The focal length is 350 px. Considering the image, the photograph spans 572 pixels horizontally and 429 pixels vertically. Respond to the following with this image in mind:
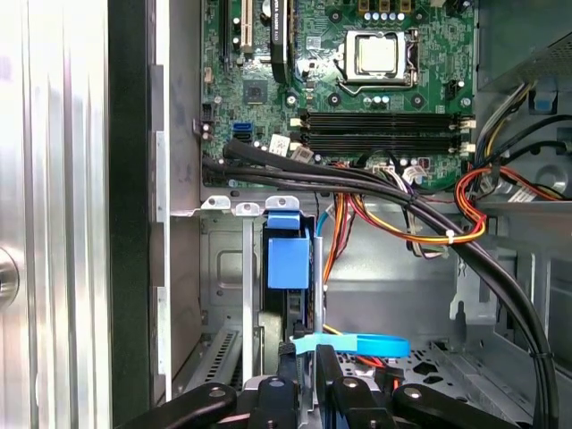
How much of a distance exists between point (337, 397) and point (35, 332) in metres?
0.371

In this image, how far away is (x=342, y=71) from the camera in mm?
318

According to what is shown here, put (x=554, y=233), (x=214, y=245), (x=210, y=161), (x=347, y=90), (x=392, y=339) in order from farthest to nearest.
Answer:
1. (x=214, y=245)
2. (x=347, y=90)
3. (x=210, y=161)
4. (x=554, y=233)
5. (x=392, y=339)

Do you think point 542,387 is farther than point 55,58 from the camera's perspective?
No

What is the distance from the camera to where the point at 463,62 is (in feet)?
1.047

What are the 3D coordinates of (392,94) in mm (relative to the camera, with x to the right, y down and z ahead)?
(97, -114, 321)

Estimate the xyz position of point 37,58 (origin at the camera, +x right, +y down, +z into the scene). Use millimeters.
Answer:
(-241, -156, 339)

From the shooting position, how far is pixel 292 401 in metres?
0.099

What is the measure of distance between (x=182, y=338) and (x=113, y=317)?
0.351ft

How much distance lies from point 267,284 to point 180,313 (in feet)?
0.369

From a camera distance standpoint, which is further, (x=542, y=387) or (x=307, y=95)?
(x=307, y=95)

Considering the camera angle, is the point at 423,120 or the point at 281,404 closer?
the point at 281,404

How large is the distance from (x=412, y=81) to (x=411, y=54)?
0.080ft

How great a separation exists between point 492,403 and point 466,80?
0.870ft

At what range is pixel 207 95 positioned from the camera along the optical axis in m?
0.321

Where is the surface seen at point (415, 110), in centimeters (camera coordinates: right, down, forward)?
(11.7, -9.9, 32.0)

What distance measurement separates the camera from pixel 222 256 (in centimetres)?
33.9

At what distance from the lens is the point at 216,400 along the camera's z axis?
0.099 meters

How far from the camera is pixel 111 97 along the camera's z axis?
165 mm

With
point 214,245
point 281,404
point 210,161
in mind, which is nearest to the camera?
point 281,404

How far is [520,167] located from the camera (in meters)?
0.330

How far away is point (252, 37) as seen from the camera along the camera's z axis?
1.035 ft

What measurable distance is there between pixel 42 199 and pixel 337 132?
0.964 ft
